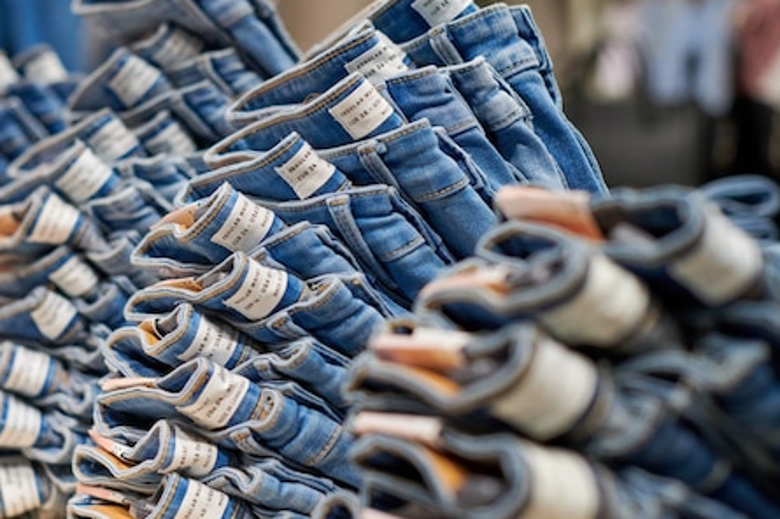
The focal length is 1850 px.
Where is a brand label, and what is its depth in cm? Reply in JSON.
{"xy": [361, 111], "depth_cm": 125.3}
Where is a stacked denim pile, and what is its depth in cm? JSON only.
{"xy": [300, 277], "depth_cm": 126.7}
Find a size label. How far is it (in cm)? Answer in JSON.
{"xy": [198, 512], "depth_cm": 124.7}
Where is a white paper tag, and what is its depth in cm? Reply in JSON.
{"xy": [554, 500], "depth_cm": 94.8}
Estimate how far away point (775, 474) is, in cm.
98.8
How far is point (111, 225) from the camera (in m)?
1.507
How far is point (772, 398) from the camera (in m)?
0.972
